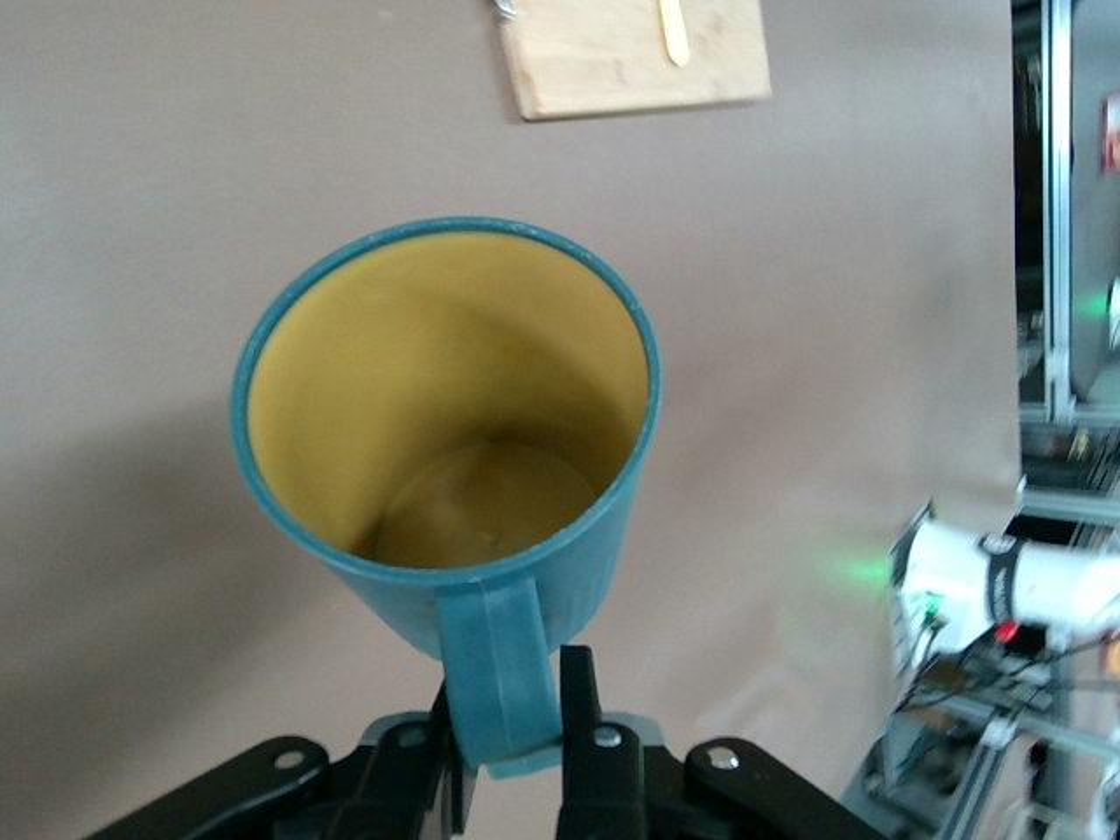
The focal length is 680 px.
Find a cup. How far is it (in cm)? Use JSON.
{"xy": [448, 389], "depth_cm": 18.7}
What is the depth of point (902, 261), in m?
0.97
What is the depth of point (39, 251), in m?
0.29
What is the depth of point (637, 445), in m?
0.12
